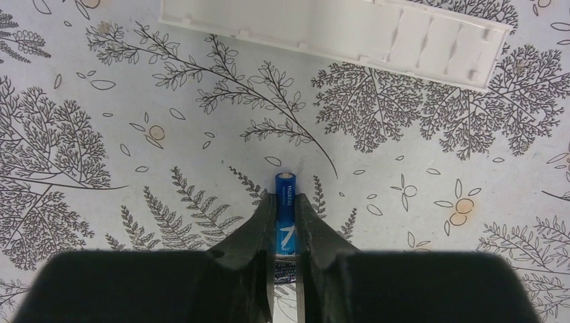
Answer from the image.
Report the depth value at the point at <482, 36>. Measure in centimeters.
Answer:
12.6
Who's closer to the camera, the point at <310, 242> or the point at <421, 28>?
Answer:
point at <310, 242>
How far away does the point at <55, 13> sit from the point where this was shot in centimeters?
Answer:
12.6
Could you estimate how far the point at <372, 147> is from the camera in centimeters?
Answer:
14.4
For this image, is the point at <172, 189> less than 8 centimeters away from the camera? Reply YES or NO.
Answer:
NO
